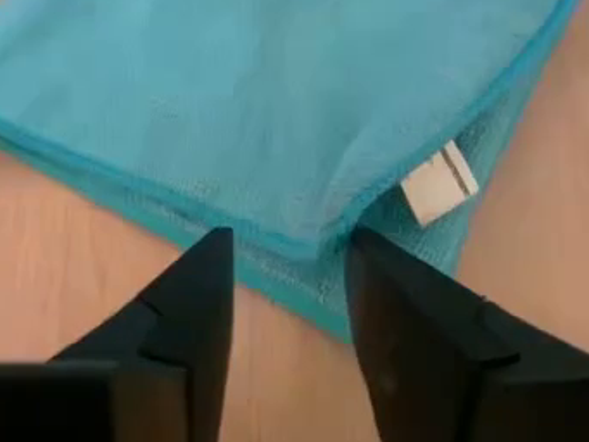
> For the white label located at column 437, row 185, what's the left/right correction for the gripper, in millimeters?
44 millimeters right
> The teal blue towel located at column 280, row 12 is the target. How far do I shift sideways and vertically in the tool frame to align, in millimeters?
4 millimeters right, then 38 millimeters up
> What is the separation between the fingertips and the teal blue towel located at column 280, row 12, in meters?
Approx. 0.11 meters
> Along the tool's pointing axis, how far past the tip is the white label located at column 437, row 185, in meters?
Approx. 0.04 meters
